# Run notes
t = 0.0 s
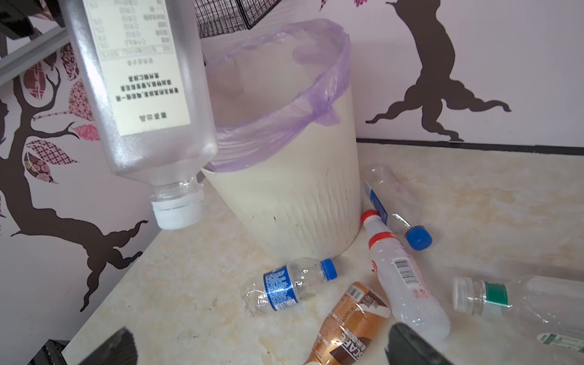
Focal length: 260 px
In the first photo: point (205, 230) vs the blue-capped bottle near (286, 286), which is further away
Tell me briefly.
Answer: Point (205, 230) is the more distant one.
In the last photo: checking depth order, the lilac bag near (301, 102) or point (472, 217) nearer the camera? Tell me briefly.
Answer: The lilac bag near (301, 102), it seems.
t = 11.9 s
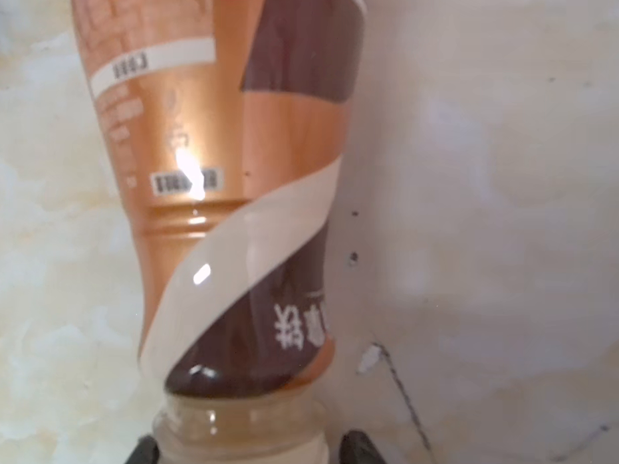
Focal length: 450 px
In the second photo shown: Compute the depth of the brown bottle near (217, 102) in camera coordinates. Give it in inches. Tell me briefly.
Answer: Roughly 2.6 inches from the viewpoint.
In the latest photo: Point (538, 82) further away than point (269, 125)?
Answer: yes
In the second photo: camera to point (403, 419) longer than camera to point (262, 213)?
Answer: yes
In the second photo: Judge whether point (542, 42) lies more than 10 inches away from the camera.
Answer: no
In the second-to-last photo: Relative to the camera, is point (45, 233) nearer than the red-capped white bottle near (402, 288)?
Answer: no
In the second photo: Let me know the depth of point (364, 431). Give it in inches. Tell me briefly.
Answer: The depth is 4.1 inches.
